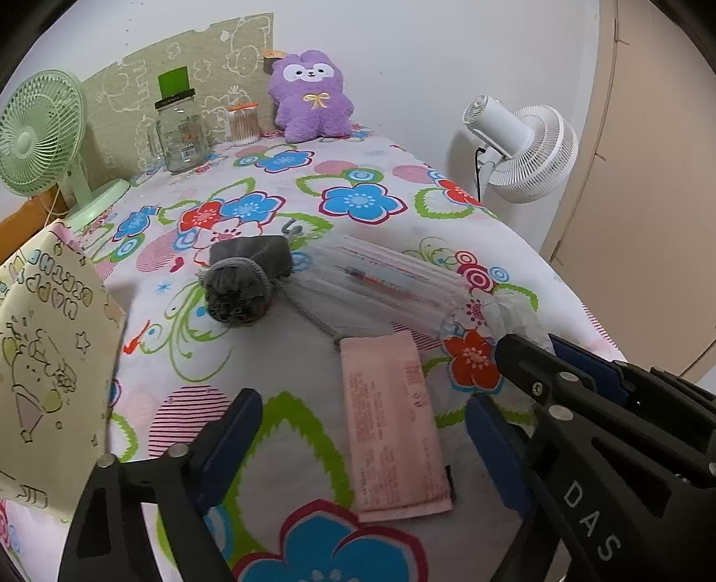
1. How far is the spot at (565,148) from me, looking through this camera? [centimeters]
43.4 centimeters.
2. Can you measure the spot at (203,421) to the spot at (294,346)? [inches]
2.6 inches.
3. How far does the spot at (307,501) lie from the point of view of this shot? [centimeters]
9.6 centimeters.
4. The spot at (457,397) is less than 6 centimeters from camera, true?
No.
